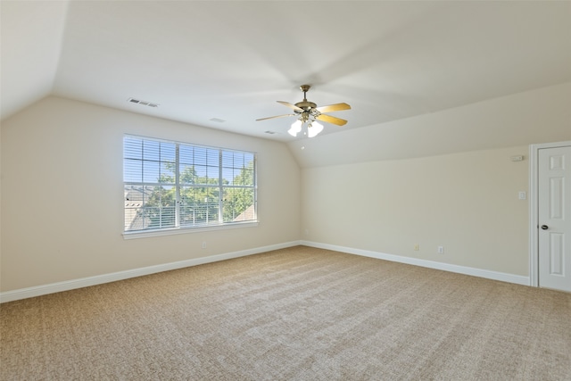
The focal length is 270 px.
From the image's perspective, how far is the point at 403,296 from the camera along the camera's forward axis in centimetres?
365

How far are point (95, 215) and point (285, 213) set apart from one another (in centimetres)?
405

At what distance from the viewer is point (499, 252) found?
438cm

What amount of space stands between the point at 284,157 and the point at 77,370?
5541 millimetres

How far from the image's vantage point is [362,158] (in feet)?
19.7

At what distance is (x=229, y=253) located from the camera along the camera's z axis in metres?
5.74

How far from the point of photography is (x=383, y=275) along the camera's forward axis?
4602mm

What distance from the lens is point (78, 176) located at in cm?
399

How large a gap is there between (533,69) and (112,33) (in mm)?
4136

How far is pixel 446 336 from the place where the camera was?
263 centimetres

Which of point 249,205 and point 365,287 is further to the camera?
point 249,205

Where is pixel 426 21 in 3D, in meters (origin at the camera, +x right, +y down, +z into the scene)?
(1.12, -1.33, 2.13)

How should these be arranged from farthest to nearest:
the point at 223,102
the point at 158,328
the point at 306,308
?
the point at 223,102, the point at 306,308, the point at 158,328

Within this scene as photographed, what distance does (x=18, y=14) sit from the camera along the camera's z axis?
68.8 inches

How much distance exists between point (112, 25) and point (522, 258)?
5.94 m

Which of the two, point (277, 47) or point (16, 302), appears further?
point (16, 302)

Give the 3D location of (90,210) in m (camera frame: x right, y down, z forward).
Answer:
(-2.94, 0.30, 4.08)

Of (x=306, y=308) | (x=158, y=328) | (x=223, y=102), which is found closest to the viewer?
(x=158, y=328)

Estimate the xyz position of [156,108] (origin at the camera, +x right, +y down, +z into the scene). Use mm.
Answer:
(-2038, -1298, 4273)

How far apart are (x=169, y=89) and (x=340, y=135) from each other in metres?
3.43

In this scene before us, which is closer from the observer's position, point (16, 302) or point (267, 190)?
point (16, 302)

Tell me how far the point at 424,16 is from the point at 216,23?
162cm

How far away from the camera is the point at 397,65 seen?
283 centimetres
